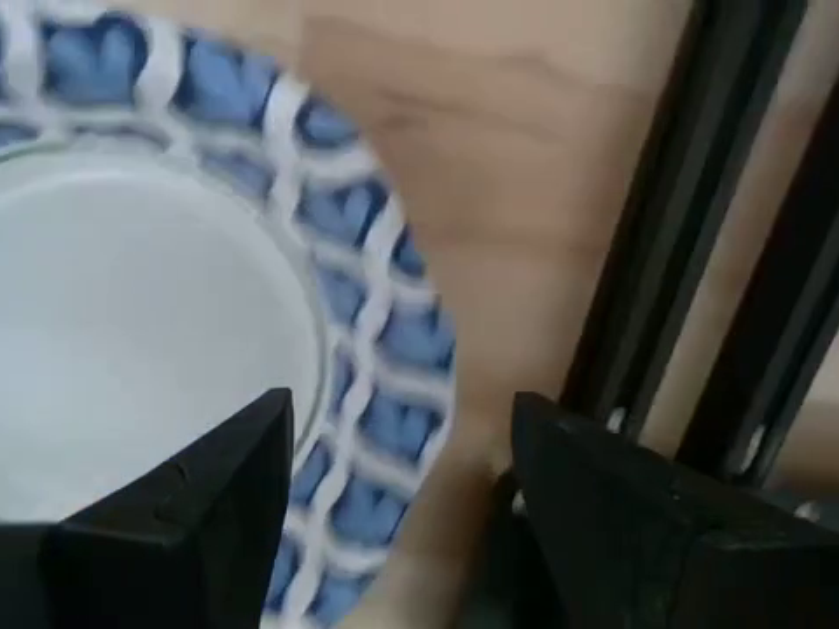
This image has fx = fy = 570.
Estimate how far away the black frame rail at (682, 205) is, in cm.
15.4
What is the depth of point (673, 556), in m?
0.060
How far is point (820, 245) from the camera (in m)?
0.162
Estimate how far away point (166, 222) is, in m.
0.156
